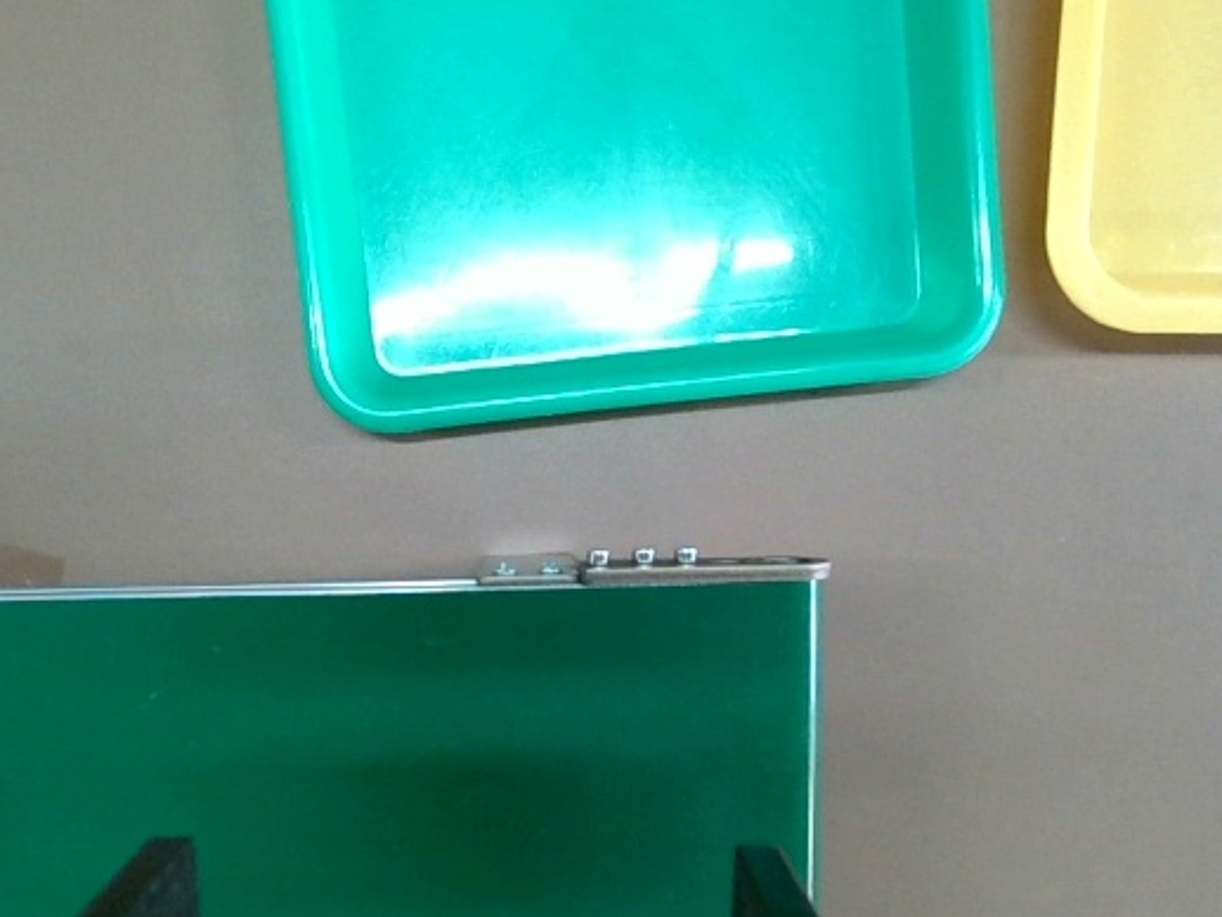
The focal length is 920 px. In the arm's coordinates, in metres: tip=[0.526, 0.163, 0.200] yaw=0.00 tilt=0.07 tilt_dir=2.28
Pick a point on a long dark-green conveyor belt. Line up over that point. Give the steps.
Long dark-green conveyor belt: pixel (291, 745)
Spot straight below the gripper: (514, 691)
Offset right in the picture ≈ -0.075 m
Offset up in the picture ≈ -0.018 m
Picture right, in the arm's axes = (cos(yaw), sin(yaw)) = (cos(0.00), sin(0.00)) = (1.000, 0.000)
Picture up, in the arm's axes = (-sin(yaw), cos(yaw)) = (0.000, 1.000)
Move = offset right · picture right + offset up · picture up = -0.075 · (1.000, 0.000) + (-0.018) · (0.000, 1.000) = (-0.075, -0.018) m
New position = tip + move = (0.526, 0.163) + (-0.075, -0.018) = (0.451, 0.145) m
Distance to move = √((-0.075)² + (-0.018)²) = 0.077 m
Lined up before the move (within 0.02 m)? 0.077 ≥ 0.02, so no
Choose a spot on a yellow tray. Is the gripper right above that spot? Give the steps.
Yellow tray: pixel (1064, 228)
Spot straight below the gripper: (514, 691)
Offset right in the picture ≈ 0.194 m
Offset up in the picture ≈ 0.154 m
Picture right, in the arm's axes = (cos(yaw), sin(yaw)) = (cos(0.00), sin(0.00)) = (1.000, 0.000)
Picture up, in the arm's axes = (-sin(yaw), cos(yaw)) = (0.000, 1.000)
Move = offset right · picture right + offset up · picture up = 0.194 · (1.000, 0.000) + 0.154 · (0.000, 1.000) = (0.194, 0.154) m
New position = tip + move = (0.526, 0.163) + (0.194, 0.154) = (0.720, 0.317) m
Distance to move = √(0.194² + 0.154²) = 0.248 m
Lined up (within 0.02 m)? 0.248 ≥ 0.02, so no
